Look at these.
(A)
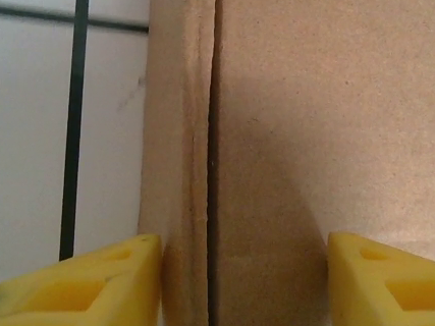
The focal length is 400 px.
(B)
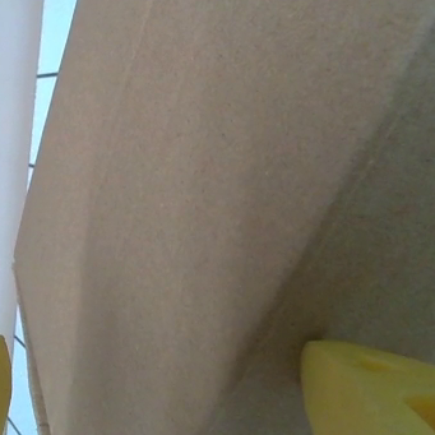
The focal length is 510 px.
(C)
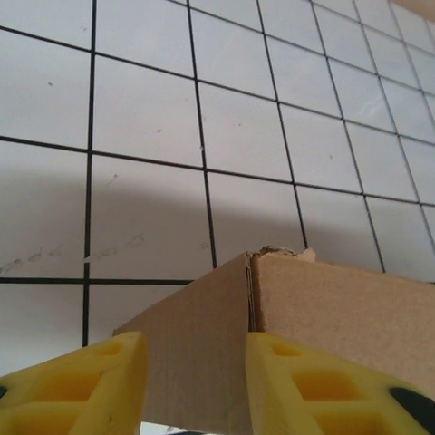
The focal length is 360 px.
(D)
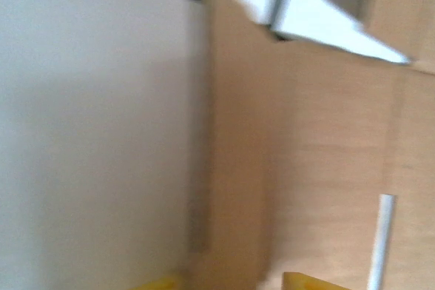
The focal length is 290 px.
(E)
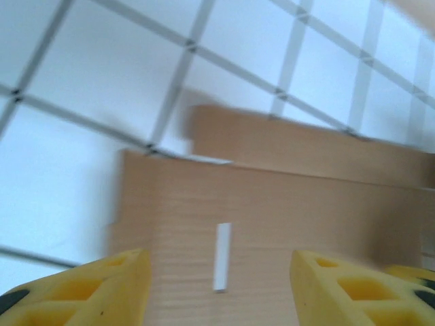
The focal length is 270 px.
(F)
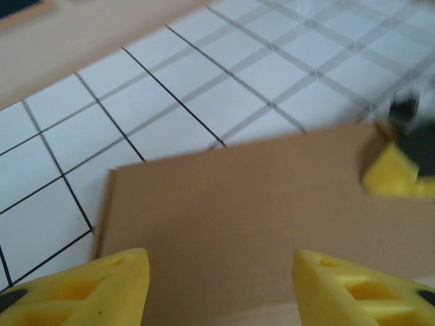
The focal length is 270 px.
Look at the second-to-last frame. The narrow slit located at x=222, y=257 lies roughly 0.14m from the fingertips.
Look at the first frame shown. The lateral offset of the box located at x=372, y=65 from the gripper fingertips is 0.03m to the right.
